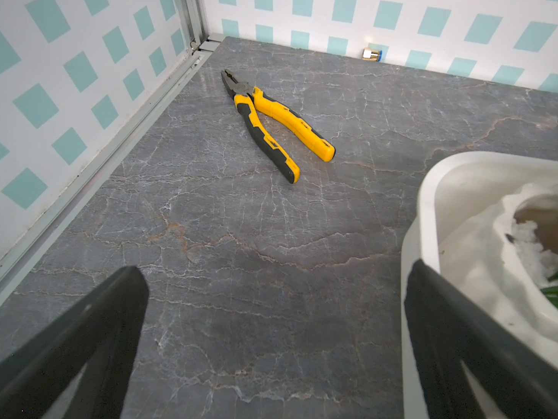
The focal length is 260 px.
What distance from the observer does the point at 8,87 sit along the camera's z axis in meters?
0.220

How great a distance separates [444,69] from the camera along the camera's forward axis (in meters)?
0.386

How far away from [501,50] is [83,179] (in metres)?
0.558

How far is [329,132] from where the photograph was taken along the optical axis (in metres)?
0.324

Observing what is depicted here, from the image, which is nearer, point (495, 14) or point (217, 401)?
point (217, 401)

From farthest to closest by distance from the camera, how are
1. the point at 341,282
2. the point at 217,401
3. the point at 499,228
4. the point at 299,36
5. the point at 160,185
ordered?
the point at 299,36, the point at 160,185, the point at 341,282, the point at 217,401, the point at 499,228

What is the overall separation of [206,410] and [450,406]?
0.140m

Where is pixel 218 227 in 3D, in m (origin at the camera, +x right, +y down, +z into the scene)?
(-0.058, 0.015, 0.241)

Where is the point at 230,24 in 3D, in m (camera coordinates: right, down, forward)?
(-0.084, -0.297, 0.428)

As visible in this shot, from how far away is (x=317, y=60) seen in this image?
0.409m

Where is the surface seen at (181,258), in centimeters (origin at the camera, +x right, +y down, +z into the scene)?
(-8.5, 4.0, 22.2)

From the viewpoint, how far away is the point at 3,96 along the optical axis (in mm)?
219

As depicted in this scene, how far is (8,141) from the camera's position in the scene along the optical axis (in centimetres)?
22.9

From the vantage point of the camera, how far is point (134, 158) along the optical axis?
0.314 m

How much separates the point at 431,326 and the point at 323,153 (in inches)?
8.68

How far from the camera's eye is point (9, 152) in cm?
23.1

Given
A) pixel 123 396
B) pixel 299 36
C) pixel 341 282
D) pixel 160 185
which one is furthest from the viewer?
pixel 299 36

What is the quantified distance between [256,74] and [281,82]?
4.6 cm

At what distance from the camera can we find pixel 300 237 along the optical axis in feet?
0.769

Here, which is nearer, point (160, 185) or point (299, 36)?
point (160, 185)

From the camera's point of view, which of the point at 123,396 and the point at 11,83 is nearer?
the point at 123,396

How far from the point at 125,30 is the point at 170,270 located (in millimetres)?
305

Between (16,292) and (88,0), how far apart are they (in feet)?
0.948
